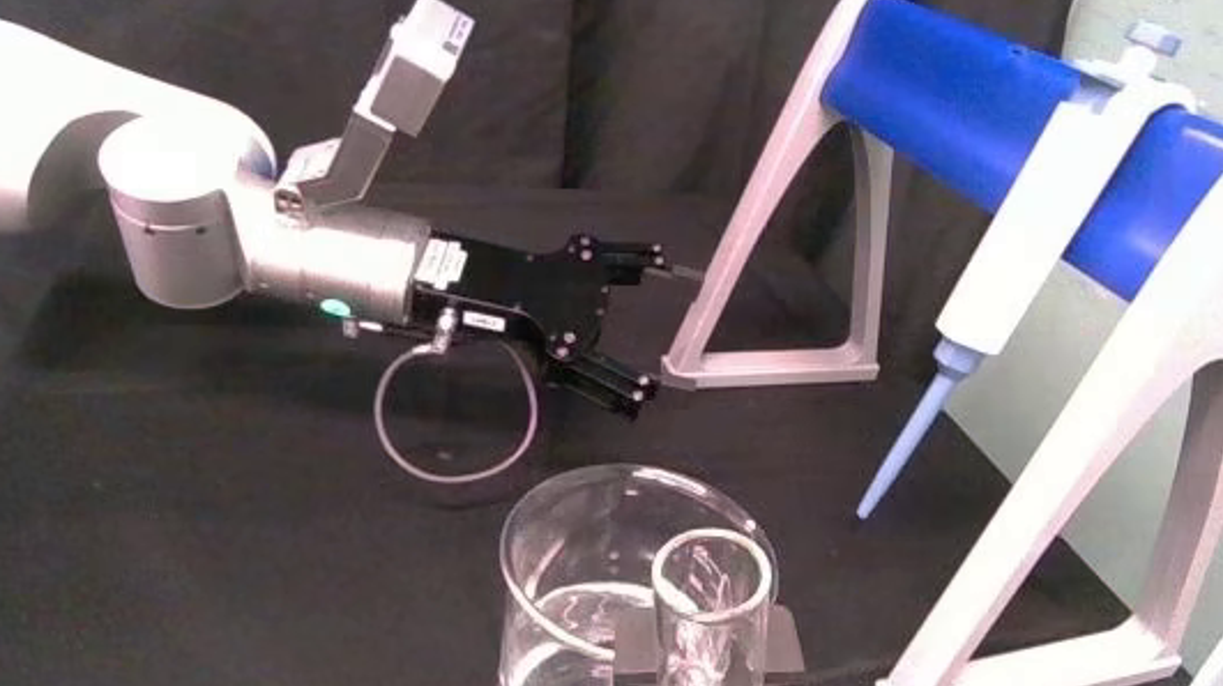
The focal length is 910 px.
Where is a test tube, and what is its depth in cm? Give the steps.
Position in the image: (712, 572)
Opposite edges: (659, 674), (763, 674)
Size in pixels = 763 − 659 = 104 px
True size ≈ 1.6 cm
Depth = focal length × true size ÷ size in pixels = 910 × 1.6 ÷ 104 = 14.0 cm
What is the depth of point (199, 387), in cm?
55.0
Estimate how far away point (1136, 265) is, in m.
0.34
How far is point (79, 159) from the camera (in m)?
0.45
